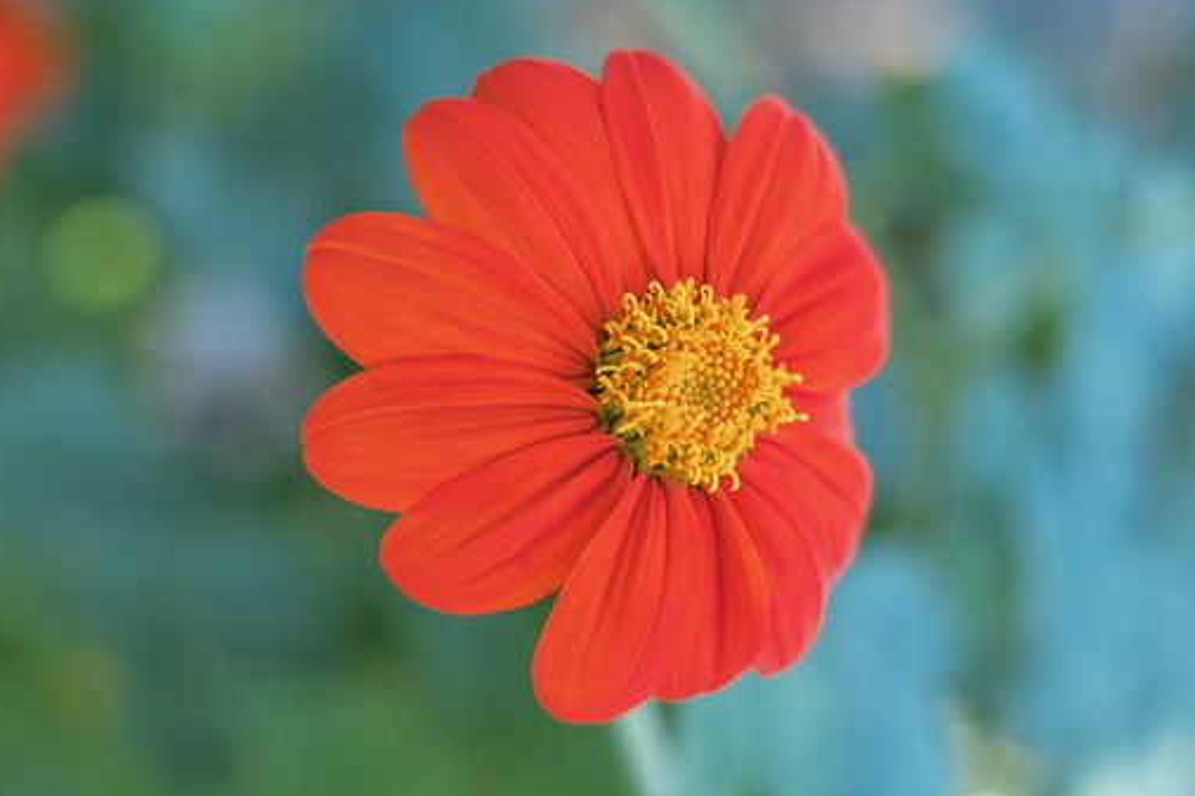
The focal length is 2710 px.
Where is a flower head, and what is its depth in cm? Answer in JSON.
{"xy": [605, 374], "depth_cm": 27.4}
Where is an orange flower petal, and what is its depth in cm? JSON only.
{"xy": [433, 423], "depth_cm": 26.2}
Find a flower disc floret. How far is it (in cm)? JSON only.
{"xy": [690, 383], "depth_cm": 27.8}
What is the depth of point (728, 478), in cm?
27.8
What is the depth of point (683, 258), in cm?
27.4
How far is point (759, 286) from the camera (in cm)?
27.8
